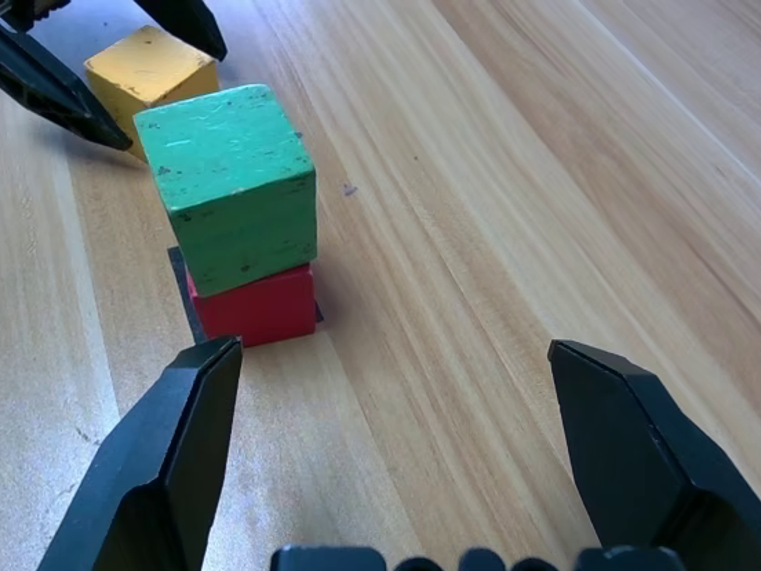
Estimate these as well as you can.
Is the red block seen at (270, 309)'s pixel column index in the image higher than the yellow block seen at (148, 69)'s?
Yes.
To push the yellow block seen at (148, 69) aside, should the gripper travel along the left or right part of the frame?
Left.
If the camera moved only as far as the yellow block seen at (148, 69) is away, would it still fall short of the green block seen at (230, 164)?
No.
Suppose the green block seen at (230, 164) and the yellow block seen at (148, 69) traded spots. Would the green block seen at (230, 164) then be nearer the camera than the yellow block seen at (148, 69)?
No.
Would taping a card over the left half of the image leave the green block seen at (230, 164) mostly uncovered?
No.
